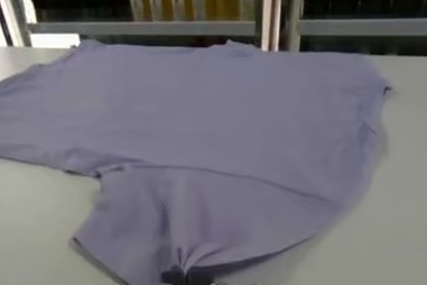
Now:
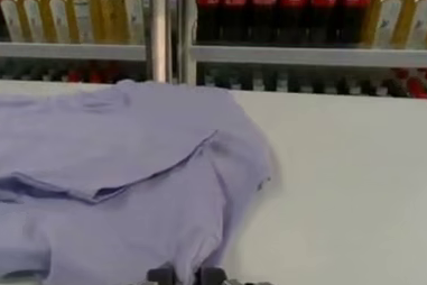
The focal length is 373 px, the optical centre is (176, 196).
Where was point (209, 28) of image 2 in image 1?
[317, 2]
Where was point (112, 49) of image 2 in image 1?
[223, 26]
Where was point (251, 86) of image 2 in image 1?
hidden
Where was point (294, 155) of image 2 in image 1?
[394, 105]
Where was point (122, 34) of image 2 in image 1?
[233, 11]
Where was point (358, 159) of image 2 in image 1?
out of view
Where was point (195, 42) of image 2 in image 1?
[302, 16]
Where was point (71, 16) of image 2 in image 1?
out of view
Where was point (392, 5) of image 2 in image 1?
out of view
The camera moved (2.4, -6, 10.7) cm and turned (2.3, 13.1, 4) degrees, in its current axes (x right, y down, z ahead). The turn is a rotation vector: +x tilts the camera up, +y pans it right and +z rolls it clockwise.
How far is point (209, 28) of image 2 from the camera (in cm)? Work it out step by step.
Same point in image 1: (317, 2)
Lens distortion: small
Without the rotation = (317, 2) rotated by (-2.3, -13.1, -4) degrees = (212, 24)
Shift in y = 24 - 28 = -4 px, too small to triangulate
Estimated depth ≈ 96.5 cm
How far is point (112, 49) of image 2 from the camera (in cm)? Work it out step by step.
Same point in image 1: (223, 26)
Lens distortion: small
Without the rotation = (223, 26) rotated by (-2.3, -13.1, -4) degrees = (126, 44)
Shift in x = 126 - 112 = 14 px
Pixels from centre = 126 - 176 = -50 px
Depth = (focal length * move right - pixels from centre * move ahead) / shift = (373 * 2.4 - (-50) * 10.7) / 14 = (895.2 - (-535)) / 14 = 1430.2 / 14 = 102.2 cm
